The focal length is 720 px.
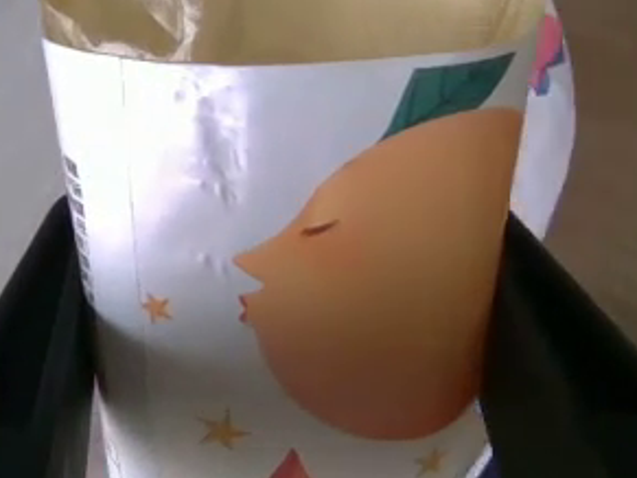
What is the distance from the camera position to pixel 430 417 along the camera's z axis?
9.9 centimetres

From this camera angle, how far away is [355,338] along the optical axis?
0.280 feet

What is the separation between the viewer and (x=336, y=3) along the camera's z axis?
7.3cm

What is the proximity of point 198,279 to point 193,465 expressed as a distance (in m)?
0.030

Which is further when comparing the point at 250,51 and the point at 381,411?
the point at 381,411

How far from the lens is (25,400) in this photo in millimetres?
77

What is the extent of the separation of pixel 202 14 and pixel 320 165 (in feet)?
0.064

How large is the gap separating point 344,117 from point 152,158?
2.1 cm

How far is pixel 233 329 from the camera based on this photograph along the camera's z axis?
0.273ft

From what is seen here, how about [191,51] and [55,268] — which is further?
[55,268]

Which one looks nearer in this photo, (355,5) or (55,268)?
(355,5)

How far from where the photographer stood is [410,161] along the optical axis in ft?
0.261

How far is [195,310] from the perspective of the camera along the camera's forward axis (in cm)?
8.2

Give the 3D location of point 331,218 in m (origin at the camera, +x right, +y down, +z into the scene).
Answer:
(0.001, -0.002, 0.078)

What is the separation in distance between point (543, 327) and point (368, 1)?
47 millimetres

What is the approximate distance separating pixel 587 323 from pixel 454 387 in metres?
0.018

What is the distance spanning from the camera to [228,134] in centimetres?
7.3

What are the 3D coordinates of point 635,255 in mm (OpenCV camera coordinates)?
(149, 8, 367)

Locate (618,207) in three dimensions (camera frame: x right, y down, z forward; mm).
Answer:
(148, -16, 384)

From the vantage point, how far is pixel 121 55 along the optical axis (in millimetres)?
73
